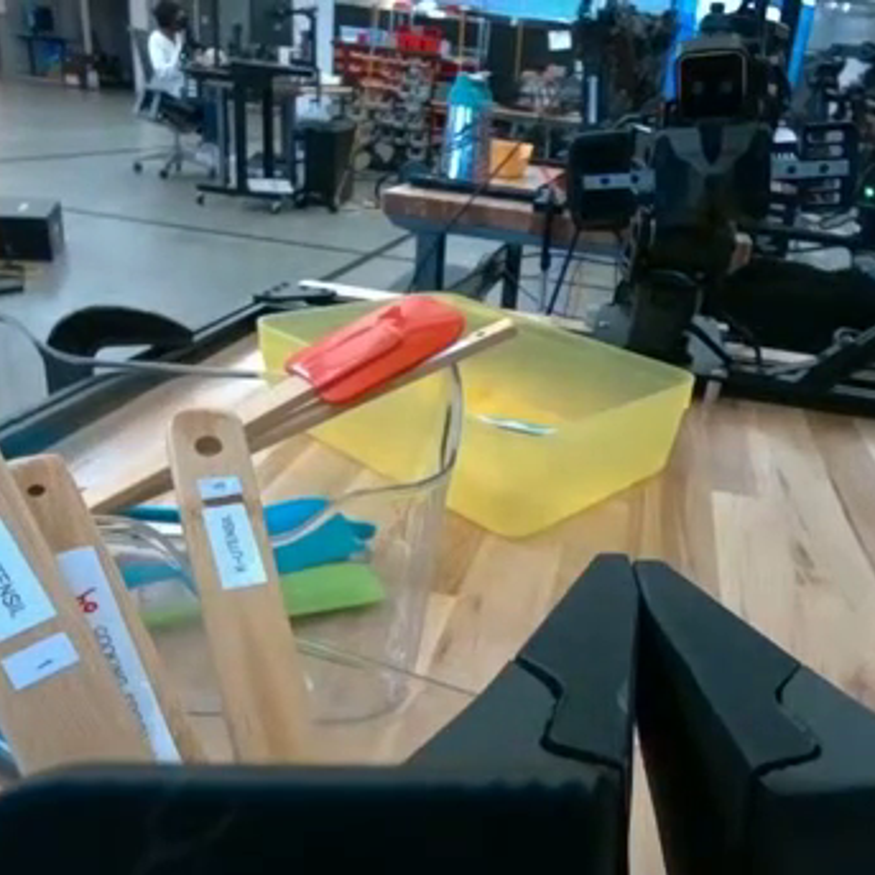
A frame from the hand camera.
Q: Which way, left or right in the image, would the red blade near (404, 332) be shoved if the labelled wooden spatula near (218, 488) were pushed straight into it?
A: Right.
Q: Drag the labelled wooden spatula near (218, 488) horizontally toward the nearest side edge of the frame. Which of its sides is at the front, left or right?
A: Left.
